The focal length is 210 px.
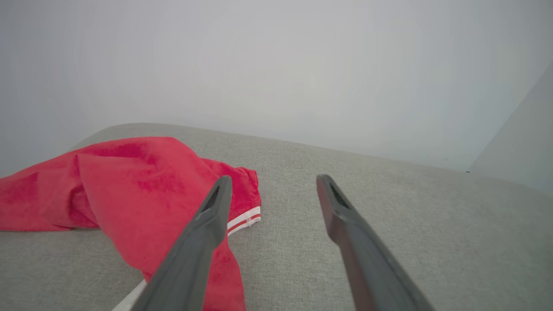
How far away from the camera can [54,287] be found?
0.564ft

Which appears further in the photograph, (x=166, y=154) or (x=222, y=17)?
(x=222, y=17)

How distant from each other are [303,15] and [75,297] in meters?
0.551

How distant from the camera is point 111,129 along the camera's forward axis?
16.05 inches

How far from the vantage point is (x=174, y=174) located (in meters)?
0.201

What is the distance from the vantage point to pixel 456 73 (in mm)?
526

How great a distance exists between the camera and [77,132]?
584 mm

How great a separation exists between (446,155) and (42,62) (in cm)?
113.4

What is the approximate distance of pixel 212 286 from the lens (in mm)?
151

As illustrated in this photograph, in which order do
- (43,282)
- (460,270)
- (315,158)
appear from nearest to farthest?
(43,282) → (460,270) → (315,158)

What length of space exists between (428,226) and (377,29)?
1.373 feet

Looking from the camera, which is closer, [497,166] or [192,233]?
[192,233]

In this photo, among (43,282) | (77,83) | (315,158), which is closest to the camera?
(43,282)

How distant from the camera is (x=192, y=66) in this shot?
0.502m

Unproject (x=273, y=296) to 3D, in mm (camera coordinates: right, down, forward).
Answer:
(-2, 135, 194)

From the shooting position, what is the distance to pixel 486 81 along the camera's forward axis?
0.540 metres

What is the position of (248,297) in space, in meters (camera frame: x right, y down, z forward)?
(-0.024, 0.134, 0.190)

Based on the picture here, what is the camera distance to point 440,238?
27.6cm

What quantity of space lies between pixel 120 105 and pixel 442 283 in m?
0.720

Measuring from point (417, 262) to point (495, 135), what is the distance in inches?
27.20

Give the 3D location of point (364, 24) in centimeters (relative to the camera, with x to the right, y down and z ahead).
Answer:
(19.6, -27.8, 46.5)

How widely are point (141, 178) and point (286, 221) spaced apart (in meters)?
0.165

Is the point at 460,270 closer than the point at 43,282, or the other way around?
the point at 43,282
